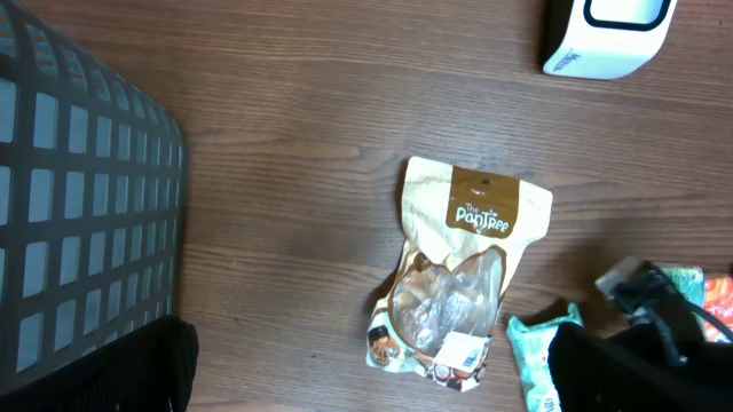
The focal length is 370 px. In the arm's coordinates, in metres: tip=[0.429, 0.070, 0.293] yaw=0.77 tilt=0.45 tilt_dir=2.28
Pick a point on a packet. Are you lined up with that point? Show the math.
Packet: pixel (474, 212)
Where the gripper would land: (358, 237)
Error right in the picture ≈ 0.108 m
Error up in the picture ≈ 0.029 m
Picture right, in the arm's axes = (cos(yaw), sin(yaw)) = (cos(0.77), sin(0.77)) = (0.718, 0.696)
Picture up, in the arm's axes = (-sin(yaw), cos(yaw)) = (-0.696, 0.718)
Move = error right × picture right + error up × picture up = 0.108 × (0.718, 0.696) + 0.029 × (-0.696, 0.718) = (0.057, 0.096) m
New position = tip + move = (0.429, 0.070) + (0.057, 0.096) = (0.486, 0.166) m
Length of the move = √(0.057² + 0.096²) = 0.112 m
Lined up (within 0.02 m)? 0.112 ≥ 0.02, so no
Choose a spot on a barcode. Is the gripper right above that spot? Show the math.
Barcode: pixel (470, 361)
Where the gripper would land: (358, 237)
Error right in the picture ≈ 0.113 m
Error up in the picture ≈ -0.122 m
Picture right, in the arm's axes = (cos(yaw), sin(yaw)) = (cos(0.77), sin(0.77)) = (0.718, 0.696)
Picture up, in the arm's axes = (-sin(yaw), cos(yaw)) = (-0.696, 0.718)
Move = error right × picture right + error up × picture up = 0.113 × (0.718, 0.696) + (-0.122) × (-0.696, 0.718) = (0.166, -0.009) m
New position = tip + move = (0.429, 0.070) + (0.166, -0.009) = (0.595, 0.061) m
Length of the move = √(0.166² + (-0.009)²) = 0.166 m
Lined up (within 0.02 m)? 0.166 ≥ 0.02, so no
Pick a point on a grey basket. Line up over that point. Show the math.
Grey basket: pixel (95, 153)
Where the gripper would land: (358, 237)
Error right in the picture ≈ -0.159 m
Error up in the picture ≈ 0.063 m
Picture right, in the arm's axes = (cos(yaw), sin(yaw)) = (cos(0.77), sin(0.77)) = (0.718, 0.696)
Picture up, in the arm's axes = (-sin(yaw), cos(yaw)) = (-0.696, 0.718)
Move = error right × picture right + error up × picture up = -0.159 × (0.718, 0.696) + 0.063 × (-0.696, 0.718) = (-0.158, -0.065) m
New position = tip + move = (0.429, 0.070) + (-0.158, -0.065) = (0.271, 0.005) m
Length of the move = √((-0.158)² + (-0.065)²) = 0.171 m
Lined up before the move (within 0.02 m)? 0.171 ≥ 0.02, so no
